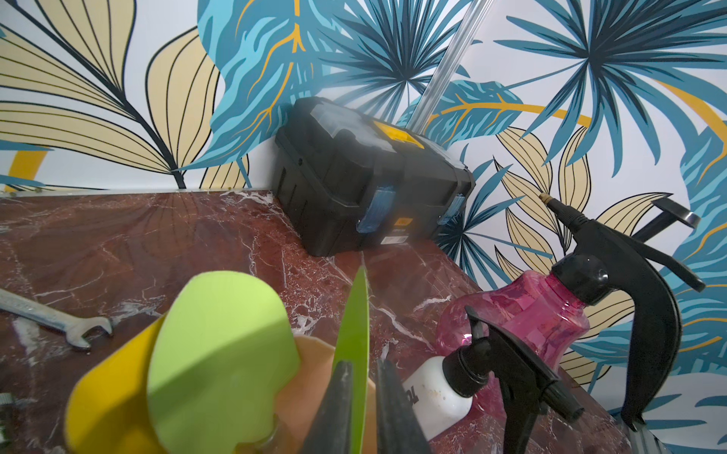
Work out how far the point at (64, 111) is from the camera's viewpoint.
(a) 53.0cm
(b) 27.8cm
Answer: b
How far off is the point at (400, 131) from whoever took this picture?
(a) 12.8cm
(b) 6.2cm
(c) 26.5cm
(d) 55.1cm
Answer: d
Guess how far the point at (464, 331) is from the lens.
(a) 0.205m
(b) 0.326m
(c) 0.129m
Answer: b
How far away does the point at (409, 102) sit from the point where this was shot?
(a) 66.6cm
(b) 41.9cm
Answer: a
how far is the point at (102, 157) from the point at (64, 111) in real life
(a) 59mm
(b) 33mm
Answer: a
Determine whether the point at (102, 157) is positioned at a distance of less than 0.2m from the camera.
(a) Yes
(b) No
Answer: b
